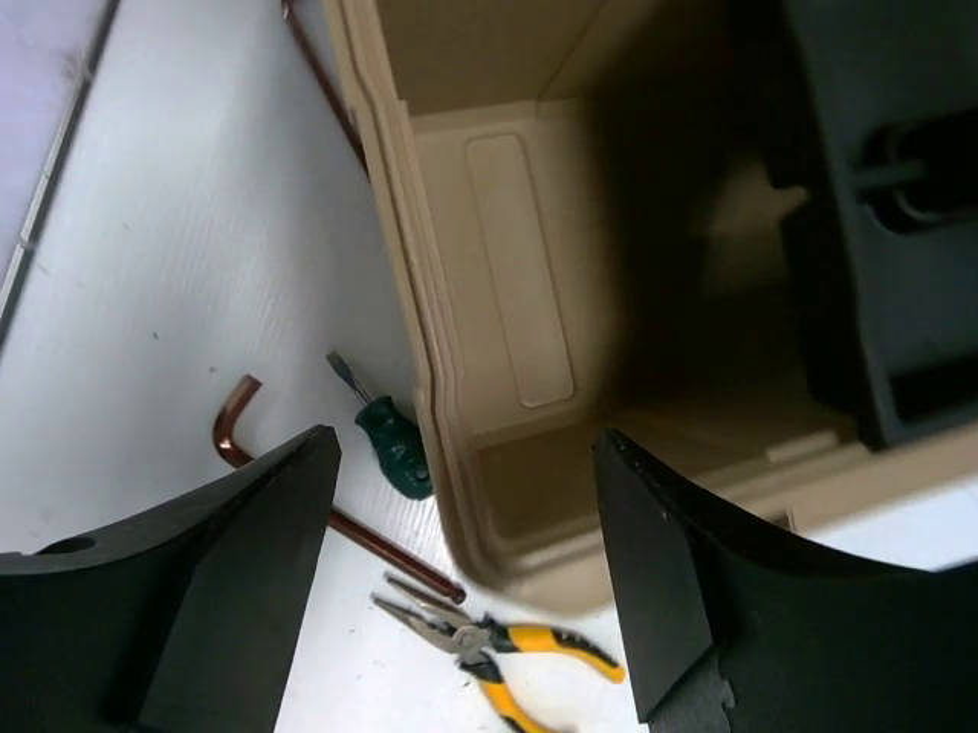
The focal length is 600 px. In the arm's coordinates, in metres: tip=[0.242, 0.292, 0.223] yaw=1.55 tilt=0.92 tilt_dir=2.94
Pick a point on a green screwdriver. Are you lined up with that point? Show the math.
Green screwdriver: at (395, 435)
Where the gripper would land if it went straight down: (444, 431)
Gap right in the picture ≈ -0.003 m
Gap up in the picture ≈ -0.016 m
Picture right, in the arm's axes = (cos(yaw), sin(yaw)) = (cos(1.55), sin(1.55)) = (0.021, 1.000)
Picture up, in the arm's axes = (-sin(yaw), cos(yaw)) = (-1.000, 0.021)
Move = gap right × picture right + gap up × picture up = -0.003 × (0.021, 1.000) + (-0.016) × (-1.000, 0.021) = (0.016, -0.003) m
Target = tip + move = (0.242, 0.292) + (0.016, -0.003) = (0.258, 0.289) m
Distance to move = √(0.016² + (-0.003)²) = 0.016 m
Lined up (within 0.02 m)? 0.016 < 0.02, so yes
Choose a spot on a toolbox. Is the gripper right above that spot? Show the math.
Toolbox: at (578, 205)
Where the gripper would land if it went straight down: (444, 431)
Gap right in the picture ≈ 0.108 m
Gap up in the picture ≈ 0.124 m
Picture right, in the arm's axes = (cos(yaw), sin(yaw)) = (cos(1.55), sin(1.55)) = (0.021, 1.000)
Picture up, in the arm's axes = (-sin(yaw), cos(yaw)) = (-1.000, 0.021)
Move = gap right × picture right + gap up × picture up = 0.108 × (0.021, 1.000) + 0.124 × (-1.000, 0.021) = (-0.122, 0.111) m
Target = tip + move = (0.242, 0.292) + (-0.122, 0.111) = (0.120, 0.403) m
Distance to move = √((-0.122)² + 0.111²) = 0.165 m
Lined up (within 0.02 m)? 0.165 ≥ 0.02, so no
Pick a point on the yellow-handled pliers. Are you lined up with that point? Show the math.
Yellow-handled pliers: at (456, 634)
Where the gripper would land if it went straight down: (444, 431)
Gap right in the picture ≈ 0.036 m
Gap up in the picture ≈ -0.135 m
Picture right, in the arm's axes = (cos(yaw), sin(yaw)) = (cos(1.55), sin(1.55)) = (0.021, 1.000)
Picture up, in the arm's axes = (-sin(yaw), cos(yaw)) = (-1.000, 0.021)
Move = gap right × picture right + gap up × picture up = 0.036 × (0.021, 1.000) + (-0.135) × (-1.000, 0.021) = (0.136, 0.033) m
Target = tip + move = (0.242, 0.292) + (0.136, 0.033) = (0.378, 0.325) m
Distance to move = √(0.136² + 0.033²) = 0.140 m
Lined up (within 0.02 m)? 0.140 ≥ 0.02, so no
